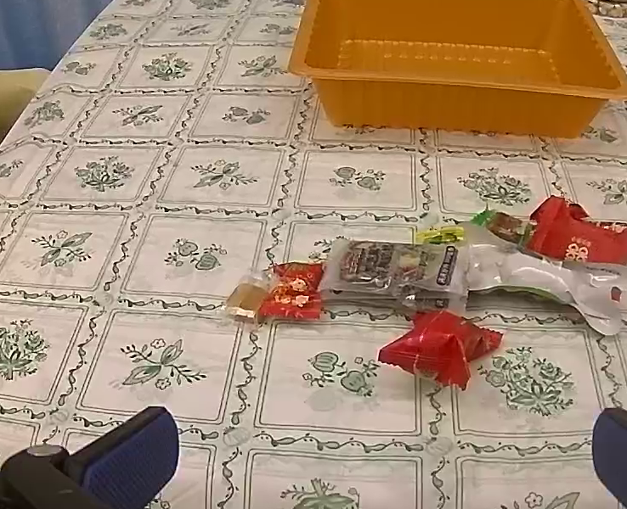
### Give the depth of the surface at (40, 211) relative to the camera.
A: 31.8cm
B: 45.4cm
B: 45.4cm

### Which object has the greater depth, the surface at (80, 69) or the surface at (33, 216)?
A: the surface at (33, 216)
B: the surface at (80, 69)
B: the surface at (80, 69)

### So how far away from us is the surface at (319, 209) in this picture?
A: 44.2cm
B: 23.8cm
A: 44.2cm

### How far is the surface at (358, 228) away from the surface at (530, 385)?
A: 32.4cm
B: 7.9cm
C: 3.9cm
D: 16.0cm
D: 16.0cm

### The surface at (33, 216) and the surface at (0, 117): distance?
A: 44.1cm
B: 27.1cm
C: 116.7cm
D: 71.7cm
D: 71.7cm

### Say whether the surface at (530, 385) is located less than 14cm from the camera that shot this.
A: Yes
B: No
B: No

